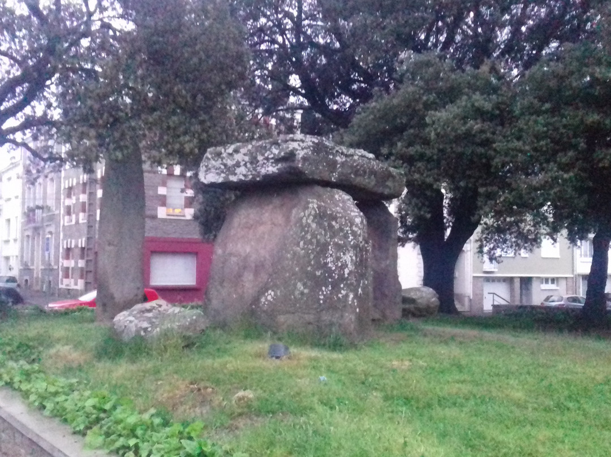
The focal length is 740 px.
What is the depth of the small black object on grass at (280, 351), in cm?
777.7
